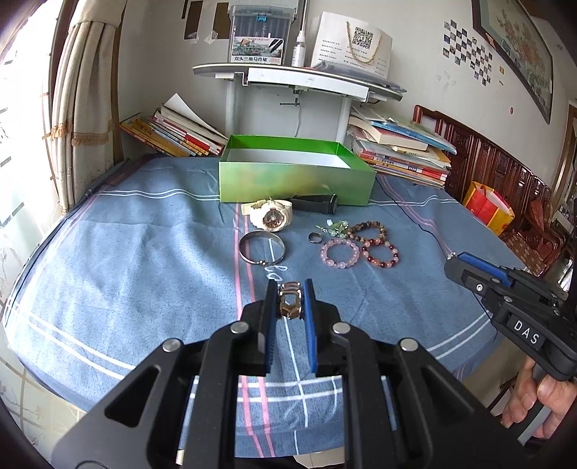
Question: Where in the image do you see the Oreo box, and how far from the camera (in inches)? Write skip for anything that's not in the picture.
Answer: skip

Question: Who is nearer to the camera, the open green box or pixel (457,301)? Reply in plain English. Write skip for anything that's not in the picture.
Answer: Comparing the open green box with pixel (457,301), the nearer to the camera is pixel (457,301).

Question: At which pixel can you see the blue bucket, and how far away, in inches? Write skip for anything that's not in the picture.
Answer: skip

Question: Find a white shelf stand and give the pixel. Write skip for anything that's not in the picture.
Answer: (289,78)

Question: Depth to the cream watch, please. Reply in plain English. Write skip for anything that's not in the picture.
Answer: Seen from the camera, the cream watch lies at a depth of 11.8 inches.

